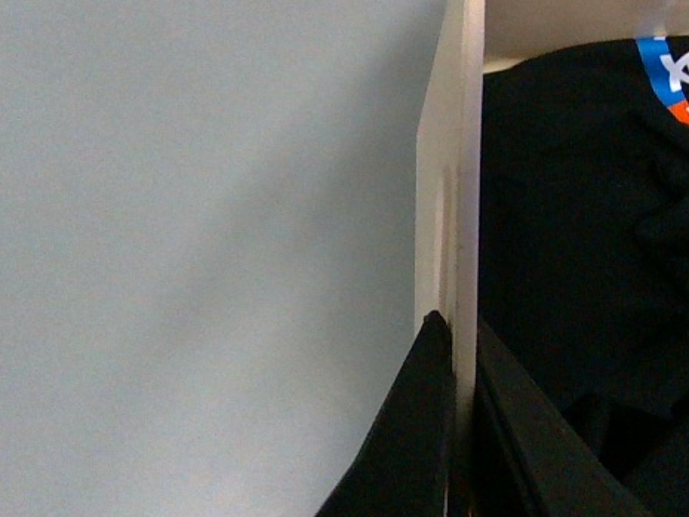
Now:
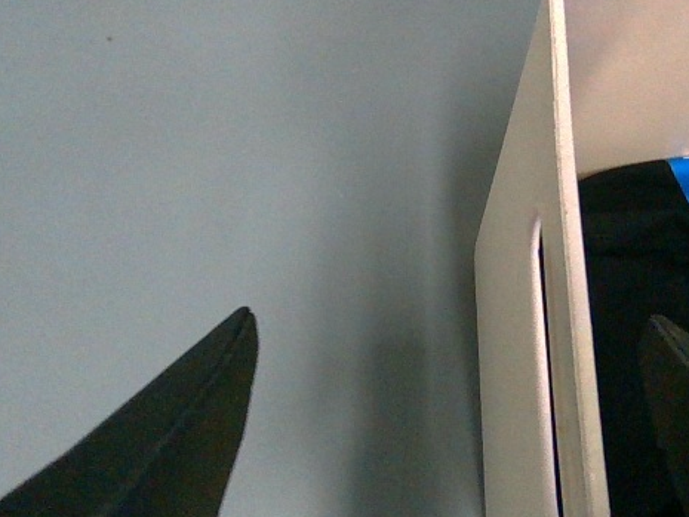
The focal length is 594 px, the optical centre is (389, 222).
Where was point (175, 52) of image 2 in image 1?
[47, 54]
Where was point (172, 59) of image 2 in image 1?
[45, 62]
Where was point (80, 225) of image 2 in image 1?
out of view
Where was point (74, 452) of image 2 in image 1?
on the gripper
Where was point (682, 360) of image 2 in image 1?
on the gripper
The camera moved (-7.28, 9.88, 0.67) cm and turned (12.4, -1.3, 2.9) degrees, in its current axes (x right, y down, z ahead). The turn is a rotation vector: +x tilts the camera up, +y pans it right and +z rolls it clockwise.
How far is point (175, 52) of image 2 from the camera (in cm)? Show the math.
Match in image 1: (47, 54)
Lens distortion: small
Without the rotation = (47, 54) rotated by (-12.4, 1.3, -2.9) degrees = (71, 204)
Parallax in y = 204 - 52 = 152 px
Pixels from centre = 204 - 222 = -18 px
Depth = (focal length * move down - pixels from centre * move ahead) / parallax = (594 * 9.88 - (-18) * 0.67) / 152 = (5868.72 - (-12.06)) / 152 = 5880.78 / 152 = 38.7 cm
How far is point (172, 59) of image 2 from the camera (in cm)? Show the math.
Match in image 1: (45, 62)
Lens distortion: small
Without the rotation = (45, 62) rotated by (-12.4, 1.3, -2.9) degrees = (69, 212)
Parallax in y = 212 - 59 = 153 px
Pixels from centre = 212 - 222 = -10 px
Depth = (focal length * move down - pixels from centre * move ahead) / parallax = (594 * 9.88 - (-10) * 0.67) / 153 = (5868.72 - (-6.7)) / 153 = 5875.42 / 153 = 38.4 cm
